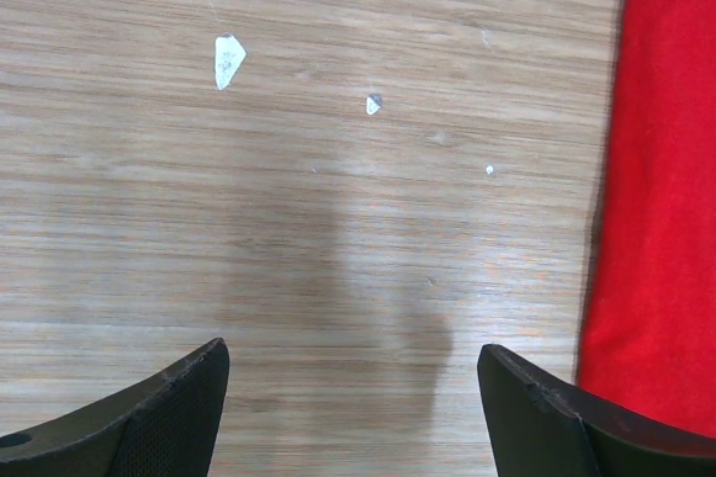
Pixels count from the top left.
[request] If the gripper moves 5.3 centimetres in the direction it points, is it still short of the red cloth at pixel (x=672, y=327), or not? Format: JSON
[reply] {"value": false}
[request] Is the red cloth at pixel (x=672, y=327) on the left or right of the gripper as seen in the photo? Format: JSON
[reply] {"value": "right"}
